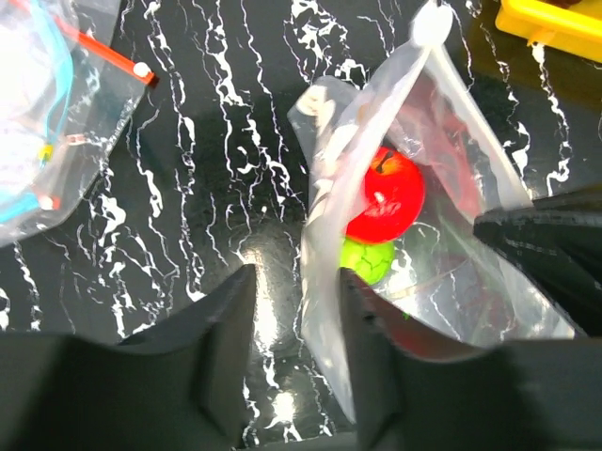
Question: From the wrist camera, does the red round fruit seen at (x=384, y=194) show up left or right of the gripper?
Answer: For the red round fruit seen at (x=384, y=194), it's right.

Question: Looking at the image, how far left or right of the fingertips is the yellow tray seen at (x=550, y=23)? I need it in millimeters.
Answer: Looks like 212 millimeters to the right.

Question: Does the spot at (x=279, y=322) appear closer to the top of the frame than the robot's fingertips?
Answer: No.

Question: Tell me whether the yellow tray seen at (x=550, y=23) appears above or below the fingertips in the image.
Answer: The yellow tray seen at (x=550, y=23) appears above the fingertips in the image.

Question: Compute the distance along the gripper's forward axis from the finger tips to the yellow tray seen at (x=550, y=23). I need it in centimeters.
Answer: About 25.3 centimeters.

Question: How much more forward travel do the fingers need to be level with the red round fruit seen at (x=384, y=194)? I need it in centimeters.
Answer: The red round fruit seen at (x=384, y=194) is 12.4 centimeters ahead.

